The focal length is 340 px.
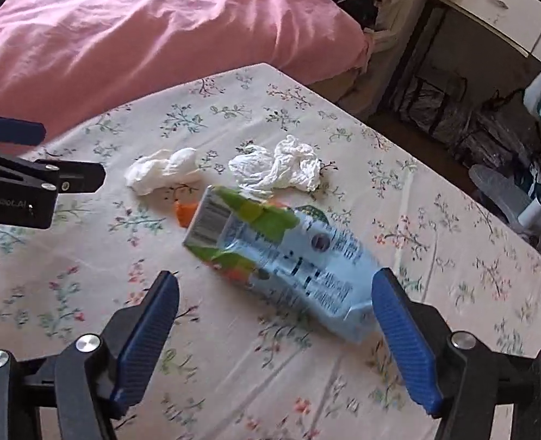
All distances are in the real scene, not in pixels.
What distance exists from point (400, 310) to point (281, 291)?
11.1cm

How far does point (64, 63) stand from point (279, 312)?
0.999ft

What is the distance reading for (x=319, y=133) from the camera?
35.1 cm

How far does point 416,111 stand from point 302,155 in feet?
3.87

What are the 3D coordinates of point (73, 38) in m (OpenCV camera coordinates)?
(-0.214, -0.189, 0.274)

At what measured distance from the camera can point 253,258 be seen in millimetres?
191

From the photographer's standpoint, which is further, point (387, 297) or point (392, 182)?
point (392, 182)

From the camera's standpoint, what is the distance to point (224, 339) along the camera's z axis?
0.19m

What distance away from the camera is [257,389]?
179 mm

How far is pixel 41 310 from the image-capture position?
16.6cm

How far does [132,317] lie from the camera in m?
0.09

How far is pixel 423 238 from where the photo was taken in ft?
0.95

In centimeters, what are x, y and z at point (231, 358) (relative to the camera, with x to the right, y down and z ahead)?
(-2.3, 8.3, 18.8)

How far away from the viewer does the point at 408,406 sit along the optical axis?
18.7 cm

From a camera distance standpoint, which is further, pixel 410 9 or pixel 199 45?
pixel 410 9

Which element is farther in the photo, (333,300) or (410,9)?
(410,9)

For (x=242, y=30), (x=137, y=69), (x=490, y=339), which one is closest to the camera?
(x=490, y=339)

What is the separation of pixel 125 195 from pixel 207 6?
0.34 metres

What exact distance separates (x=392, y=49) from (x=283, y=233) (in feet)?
3.62

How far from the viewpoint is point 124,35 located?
307 millimetres

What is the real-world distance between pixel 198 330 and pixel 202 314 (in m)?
0.01

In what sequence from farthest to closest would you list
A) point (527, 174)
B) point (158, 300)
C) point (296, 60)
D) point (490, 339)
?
point (527, 174), point (296, 60), point (490, 339), point (158, 300)

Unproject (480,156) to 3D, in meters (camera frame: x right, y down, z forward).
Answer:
(0.871, -0.248, 1.171)
